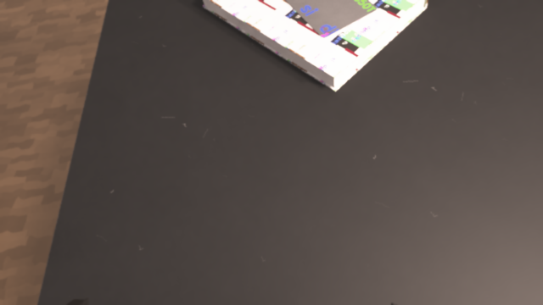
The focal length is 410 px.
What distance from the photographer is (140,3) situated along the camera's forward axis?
41.8cm

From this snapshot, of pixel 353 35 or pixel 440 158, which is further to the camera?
pixel 353 35

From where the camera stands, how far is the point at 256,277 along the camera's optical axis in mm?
254

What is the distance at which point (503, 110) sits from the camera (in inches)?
11.27

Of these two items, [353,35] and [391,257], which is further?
[353,35]

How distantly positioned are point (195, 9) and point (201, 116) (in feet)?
0.436

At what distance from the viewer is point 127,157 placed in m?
0.319

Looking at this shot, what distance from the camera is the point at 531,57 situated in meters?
0.306

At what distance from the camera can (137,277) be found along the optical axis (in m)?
0.267

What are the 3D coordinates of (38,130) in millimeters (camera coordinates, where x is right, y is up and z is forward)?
(-774, 75, 1353)

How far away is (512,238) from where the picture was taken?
9.50 inches

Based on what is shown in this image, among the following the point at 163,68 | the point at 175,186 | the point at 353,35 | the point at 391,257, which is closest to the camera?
the point at 391,257

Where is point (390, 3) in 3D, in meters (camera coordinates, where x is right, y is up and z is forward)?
(0.098, 0.123, 0.336)

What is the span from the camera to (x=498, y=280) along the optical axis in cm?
23.1

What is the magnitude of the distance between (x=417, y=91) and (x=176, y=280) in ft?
0.719

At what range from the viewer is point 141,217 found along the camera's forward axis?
0.289m

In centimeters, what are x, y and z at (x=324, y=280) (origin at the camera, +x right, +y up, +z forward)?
(3.2, -7.7, 24.6)

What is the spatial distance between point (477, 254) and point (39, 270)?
1.154 meters

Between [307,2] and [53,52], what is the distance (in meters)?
1.496

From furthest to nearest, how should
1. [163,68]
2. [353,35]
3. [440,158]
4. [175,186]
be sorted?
[163,68], [353,35], [175,186], [440,158]

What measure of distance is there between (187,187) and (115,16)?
22.4cm

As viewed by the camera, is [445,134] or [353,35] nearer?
[445,134]

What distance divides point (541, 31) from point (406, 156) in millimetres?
156
